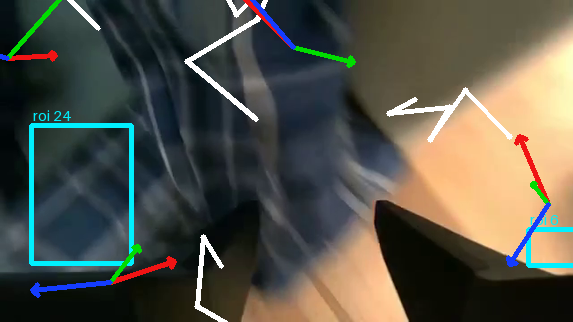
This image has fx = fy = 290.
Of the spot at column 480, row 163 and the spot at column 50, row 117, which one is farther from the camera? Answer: The spot at column 480, row 163
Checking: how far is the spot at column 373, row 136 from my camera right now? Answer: 148 millimetres
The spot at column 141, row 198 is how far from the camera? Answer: 133 millimetres
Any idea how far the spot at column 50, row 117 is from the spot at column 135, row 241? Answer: 72 millimetres
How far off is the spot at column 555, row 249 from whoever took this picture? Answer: 156 millimetres
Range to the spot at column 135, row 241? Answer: 130 millimetres
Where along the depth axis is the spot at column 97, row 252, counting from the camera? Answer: 128 millimetres
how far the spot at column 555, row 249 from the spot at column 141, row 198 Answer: 216 millimetres
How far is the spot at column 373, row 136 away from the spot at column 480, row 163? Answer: 72 millimetres
